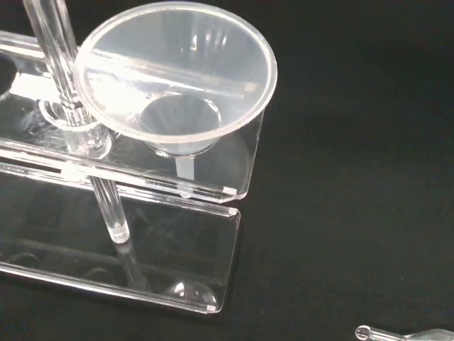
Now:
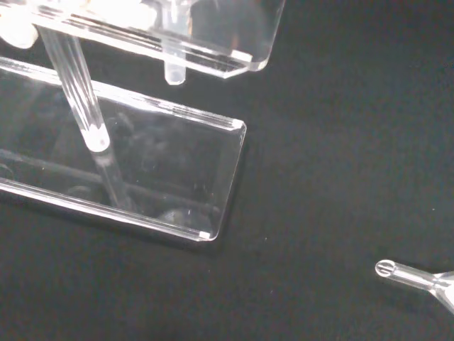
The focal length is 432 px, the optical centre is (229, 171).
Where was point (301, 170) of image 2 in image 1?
[288, 248]
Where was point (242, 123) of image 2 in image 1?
[236, 210]
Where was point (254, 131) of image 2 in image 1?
[247, 216]
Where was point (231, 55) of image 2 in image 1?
[223, 191]
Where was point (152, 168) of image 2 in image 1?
[164, 253]
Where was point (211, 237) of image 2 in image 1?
[216, 310]
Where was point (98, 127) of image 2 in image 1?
[121, 225]
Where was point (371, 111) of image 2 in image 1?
[344, 195]
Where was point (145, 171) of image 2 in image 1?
[158, 256]
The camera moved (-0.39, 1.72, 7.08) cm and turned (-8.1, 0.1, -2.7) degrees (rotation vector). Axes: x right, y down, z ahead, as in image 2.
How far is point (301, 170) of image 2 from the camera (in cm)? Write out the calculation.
Match in image 1: (288, 248)
Lens distortion: small
With the camera's turn undone = (288, 248) rotated by (8.1, -0.1, 2.7) degrees = (284, 189)
Disparity in y = 189 - 170 = 19 px
Pixels from centre = 189 - 171 = 18 px
Depth = (focal length * move down - pixels from centre * move ahead) / disparity = (432 * 1.72 - 18 * 7.08) / 19 = (743.04 - 127.44) / 19 = 615.6 / 19 = 32.4 cm
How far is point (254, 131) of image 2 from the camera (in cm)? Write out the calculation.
Match in image 1: (247, 216)
Lens distortion: small
With the camera's turn undone = (247, 216) rotated by (8.1, -0.1, 2.7) degrees = (245, 156)
Disparity in y = 156 - 131 = 25 px
Pixels from centre = 156 - 171 = -15 px
Depth = (focal length * move down - pixels from centre * move ahead) / disparity = (432 * 1.72 - (-15) * 7.08) / 25 = (743.04 - (-106.2)) / 25 = 849.24 / 25 = 34.0 cm
